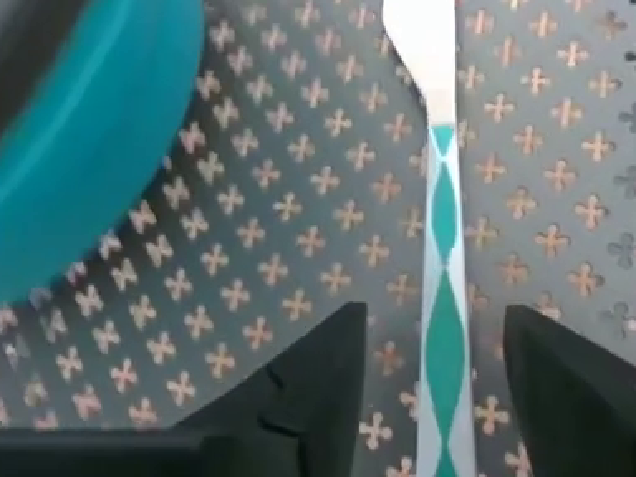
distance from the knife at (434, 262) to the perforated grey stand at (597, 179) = 42 mm.
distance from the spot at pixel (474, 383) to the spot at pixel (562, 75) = 77 mm.
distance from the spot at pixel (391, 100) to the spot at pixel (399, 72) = 8 mm.
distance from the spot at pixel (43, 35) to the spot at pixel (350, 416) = 76 mm.
